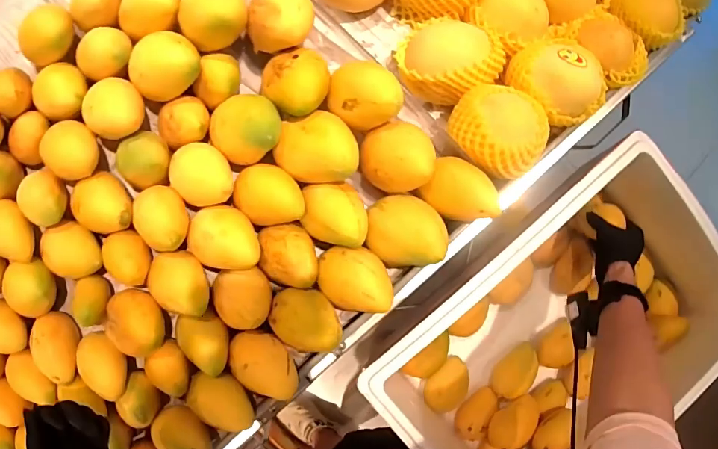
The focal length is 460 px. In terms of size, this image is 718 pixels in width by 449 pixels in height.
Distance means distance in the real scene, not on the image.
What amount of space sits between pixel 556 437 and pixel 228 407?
512 mm

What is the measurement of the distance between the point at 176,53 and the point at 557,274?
66.9cm

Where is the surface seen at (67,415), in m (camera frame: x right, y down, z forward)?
(-0.257, 0.153, 0.320)

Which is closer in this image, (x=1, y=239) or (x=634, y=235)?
(x=1, y=239)

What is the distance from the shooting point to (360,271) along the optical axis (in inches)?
17.05

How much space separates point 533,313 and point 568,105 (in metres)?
0.461

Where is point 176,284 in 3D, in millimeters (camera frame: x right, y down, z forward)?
(-180, 55, 431)

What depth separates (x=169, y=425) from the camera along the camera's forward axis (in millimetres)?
451

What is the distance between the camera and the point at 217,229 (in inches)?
16.54

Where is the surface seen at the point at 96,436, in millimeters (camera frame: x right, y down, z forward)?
(-238, 177, 332)

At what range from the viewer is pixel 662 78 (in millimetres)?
1298

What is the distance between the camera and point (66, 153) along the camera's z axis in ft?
1.334

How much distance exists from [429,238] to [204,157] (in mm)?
227

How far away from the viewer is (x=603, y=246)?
602mm

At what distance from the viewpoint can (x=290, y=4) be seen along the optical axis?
15.22 inches

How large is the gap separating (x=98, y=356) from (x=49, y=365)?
6.3cm

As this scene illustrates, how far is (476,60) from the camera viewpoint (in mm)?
428

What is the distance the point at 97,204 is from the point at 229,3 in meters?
0.232

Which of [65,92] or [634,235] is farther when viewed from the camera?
[634,235]

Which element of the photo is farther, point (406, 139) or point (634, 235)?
point (634, 235)

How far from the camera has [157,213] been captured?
41.6cm
